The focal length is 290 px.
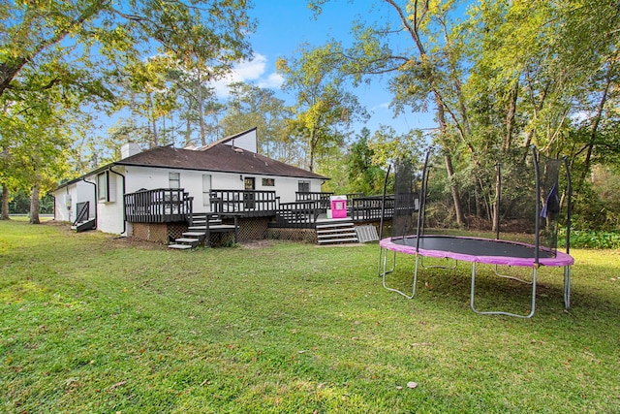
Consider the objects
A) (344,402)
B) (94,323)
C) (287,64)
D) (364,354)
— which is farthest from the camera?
(287,64)

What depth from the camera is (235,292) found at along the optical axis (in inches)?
175

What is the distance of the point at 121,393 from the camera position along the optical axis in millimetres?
2031

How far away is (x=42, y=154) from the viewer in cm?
932

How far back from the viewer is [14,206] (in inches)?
1323

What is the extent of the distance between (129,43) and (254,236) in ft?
24.7

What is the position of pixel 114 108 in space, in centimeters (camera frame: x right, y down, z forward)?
(-681, -345, 1017)

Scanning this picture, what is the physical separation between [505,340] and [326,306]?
1.95 m

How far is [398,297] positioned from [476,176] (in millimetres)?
9295

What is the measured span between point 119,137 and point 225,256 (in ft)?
85.4

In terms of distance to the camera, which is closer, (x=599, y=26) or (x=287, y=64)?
(x=599, y=26)

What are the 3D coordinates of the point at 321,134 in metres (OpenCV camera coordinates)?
(0.92, -5.98, 24.00)

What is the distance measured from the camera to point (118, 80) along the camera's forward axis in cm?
956

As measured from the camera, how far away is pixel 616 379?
2.23 m

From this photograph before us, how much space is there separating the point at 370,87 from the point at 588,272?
42.3 ft

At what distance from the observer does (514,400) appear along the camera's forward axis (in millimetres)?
1985

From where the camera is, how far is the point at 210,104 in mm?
29062

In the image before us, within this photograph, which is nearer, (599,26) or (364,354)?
(364,354)

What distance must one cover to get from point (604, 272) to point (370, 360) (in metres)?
6.31

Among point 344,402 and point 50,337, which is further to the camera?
point 50,337

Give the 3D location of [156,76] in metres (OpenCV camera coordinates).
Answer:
(-5.59, -4.76, 10.62)

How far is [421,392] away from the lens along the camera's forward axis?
2.06 metres

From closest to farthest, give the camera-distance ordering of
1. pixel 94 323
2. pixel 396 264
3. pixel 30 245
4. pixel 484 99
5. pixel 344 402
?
1. pixel 344 402
2. pixel 94 323
3. pixel 396 264
4. pixel 30 245
5. pixel 484 99
